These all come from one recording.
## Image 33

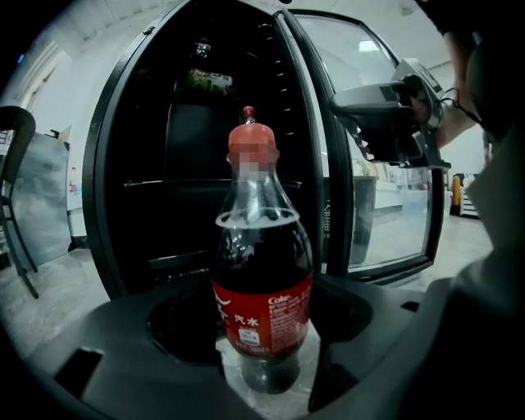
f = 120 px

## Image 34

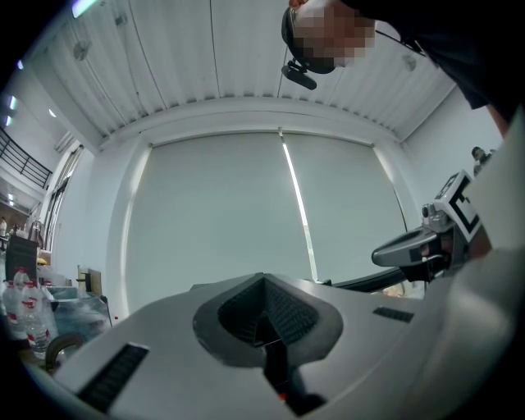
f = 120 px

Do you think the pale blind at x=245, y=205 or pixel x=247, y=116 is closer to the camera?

pale blind at x=245, y=205

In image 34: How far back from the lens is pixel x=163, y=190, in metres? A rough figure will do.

1.08

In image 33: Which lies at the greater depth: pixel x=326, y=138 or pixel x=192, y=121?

pixel x=192, y=121

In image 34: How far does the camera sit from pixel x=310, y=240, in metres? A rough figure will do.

1.03

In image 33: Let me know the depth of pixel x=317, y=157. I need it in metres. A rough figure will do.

0.25

